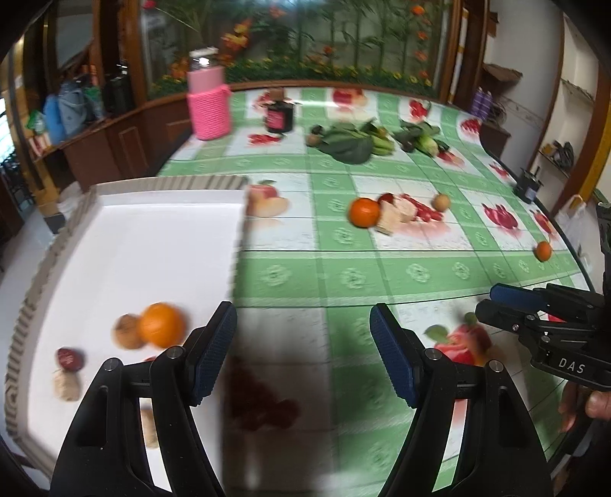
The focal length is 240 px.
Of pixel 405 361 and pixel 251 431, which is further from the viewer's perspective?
pixel 251 431

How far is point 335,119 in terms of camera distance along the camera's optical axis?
0.497m

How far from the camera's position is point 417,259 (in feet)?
0.728

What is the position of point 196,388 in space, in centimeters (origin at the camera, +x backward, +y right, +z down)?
(-6.4, -3.6, 4.7)

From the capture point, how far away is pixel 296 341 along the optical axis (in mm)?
163

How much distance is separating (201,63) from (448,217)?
47.7 centimetres

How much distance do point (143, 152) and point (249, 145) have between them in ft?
3.912

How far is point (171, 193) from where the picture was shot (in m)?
0.242

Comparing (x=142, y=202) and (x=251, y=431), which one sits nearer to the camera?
(x=251, y=431)

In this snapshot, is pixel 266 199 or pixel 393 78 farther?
pixel 393 78

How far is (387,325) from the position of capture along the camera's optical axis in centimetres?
9.5

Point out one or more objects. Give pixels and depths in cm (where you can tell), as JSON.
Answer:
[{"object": "brown round fruit", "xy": [127, 330], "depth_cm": 12.7}, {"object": "round loose orange", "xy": [364, 212], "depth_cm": 23.3}, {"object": "white shallow tray", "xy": [133, 244], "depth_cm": 20.6}, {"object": "smaller orange", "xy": [543, 250]}, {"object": "small tan round fruit", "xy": [440, 202], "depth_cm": 26.5}]

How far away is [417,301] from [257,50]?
1370 millimetres

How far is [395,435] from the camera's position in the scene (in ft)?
0.376

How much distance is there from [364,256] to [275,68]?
126.4 centimetres

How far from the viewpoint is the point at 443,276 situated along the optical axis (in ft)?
0.679

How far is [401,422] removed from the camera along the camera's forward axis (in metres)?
0.121

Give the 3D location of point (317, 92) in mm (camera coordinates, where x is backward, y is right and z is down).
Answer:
(-489, 35, -388)
